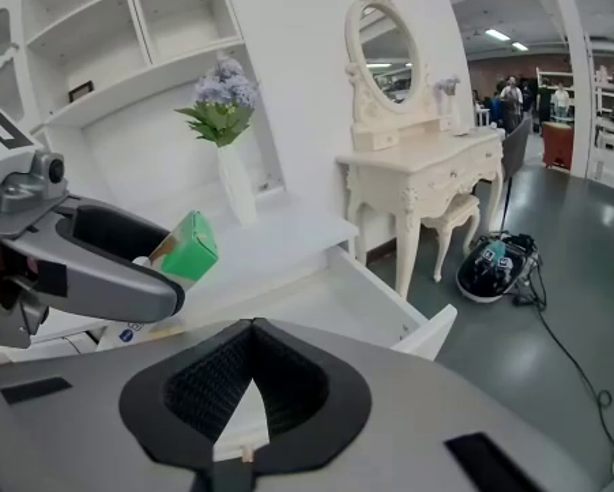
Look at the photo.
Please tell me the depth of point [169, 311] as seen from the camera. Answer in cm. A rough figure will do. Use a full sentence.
The range from the camera to point [169, 311] is 10 centimeters.

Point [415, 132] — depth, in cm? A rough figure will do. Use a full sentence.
From where the picture was taken, point [415, 132] is about 102 centimeters away.

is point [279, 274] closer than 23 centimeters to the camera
no

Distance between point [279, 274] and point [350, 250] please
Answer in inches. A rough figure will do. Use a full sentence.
The 3D distance between point [279, 274] and point [350, 250] comes to 7 inches.

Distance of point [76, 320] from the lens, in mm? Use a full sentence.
The range from the camera to point [76, 320] is 267 millimeters.

